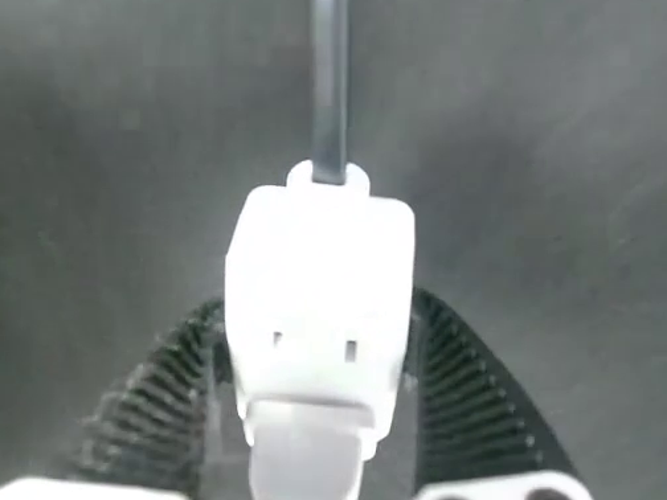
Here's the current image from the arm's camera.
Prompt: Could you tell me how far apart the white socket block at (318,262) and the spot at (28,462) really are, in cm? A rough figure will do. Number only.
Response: 19

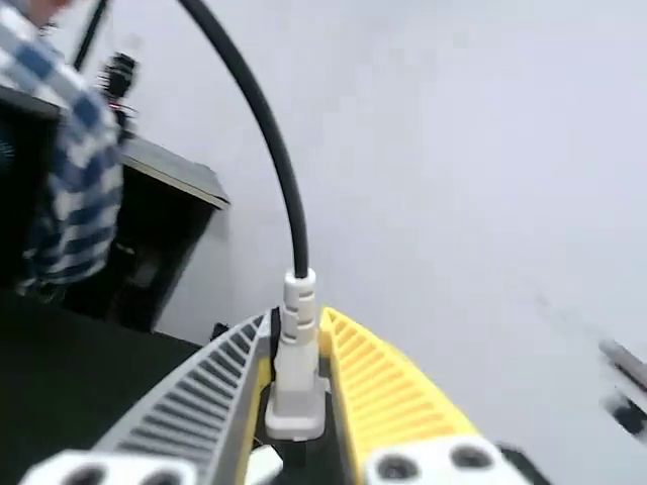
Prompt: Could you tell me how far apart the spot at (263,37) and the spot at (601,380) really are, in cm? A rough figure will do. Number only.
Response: 129

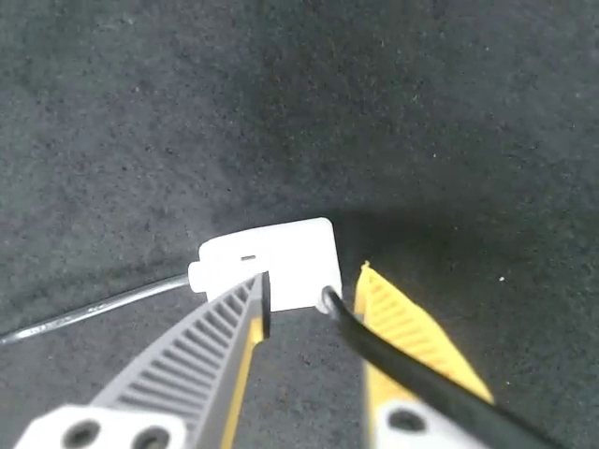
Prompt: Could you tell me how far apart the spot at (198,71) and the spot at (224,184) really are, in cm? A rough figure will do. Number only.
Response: 5

